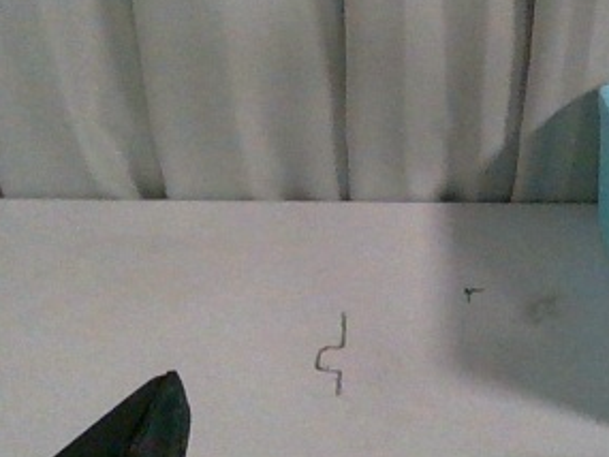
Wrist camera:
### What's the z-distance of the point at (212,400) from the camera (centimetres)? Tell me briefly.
In this image, the depth of the point at (212,400) is roughly 47.7 cm.

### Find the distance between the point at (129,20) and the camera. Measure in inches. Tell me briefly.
The point at (129,20) lies at roughly 22.9 in from the camera.

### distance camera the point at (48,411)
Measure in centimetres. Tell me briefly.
The camera sees the point at (48,411) at a depth of 48.3 cm.

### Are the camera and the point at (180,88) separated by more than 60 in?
No

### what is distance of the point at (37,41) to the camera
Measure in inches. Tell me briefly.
The point at (37,41) appears at a camera distance of 22.9 in.

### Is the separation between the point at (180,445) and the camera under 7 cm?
No

